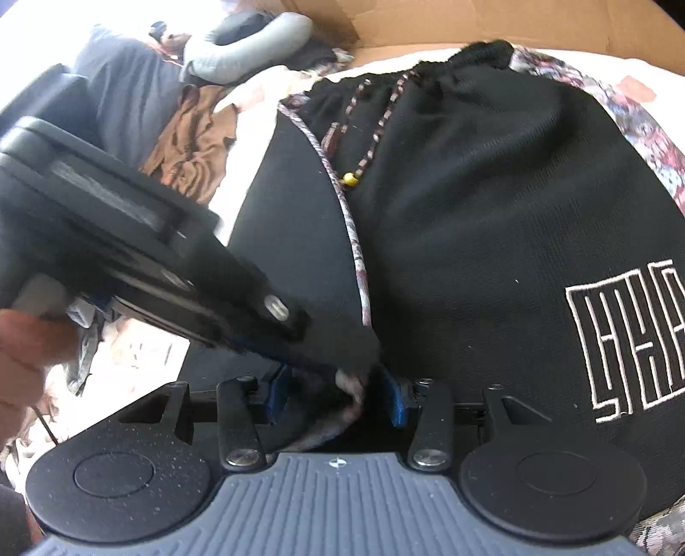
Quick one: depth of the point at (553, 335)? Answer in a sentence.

From where the picture was taken, the point at (553, 335) is about 140 mm away.

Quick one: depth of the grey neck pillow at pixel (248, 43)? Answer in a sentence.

From where the picture was taken, the grey neck pillow at pixel (248, 43) is about 471 mm away.

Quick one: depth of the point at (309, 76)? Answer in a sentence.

From where the picture was taken, the point at (309, 76) is about 493 mm away.

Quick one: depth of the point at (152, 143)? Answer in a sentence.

From where the picture was taken, the point at (152, 143) is about 569 mm away.

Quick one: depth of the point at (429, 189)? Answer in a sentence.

From where the picture was taken, the point at (429, 189) is about 215 mm away.

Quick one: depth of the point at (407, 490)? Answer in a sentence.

From where the picture was taken, the point at (407, 490) is about 49 mm away.

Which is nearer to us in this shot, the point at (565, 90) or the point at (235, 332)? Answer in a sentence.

Of the point at (565, 90) and the point at (235, 332), the one in front from the camera's view is the point at (235, 332).

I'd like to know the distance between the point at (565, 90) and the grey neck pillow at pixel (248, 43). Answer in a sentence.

The Euclidean distance from the point at (565, 90) to the grey neck pillow at pixel (248, 43) measures 563 mm.

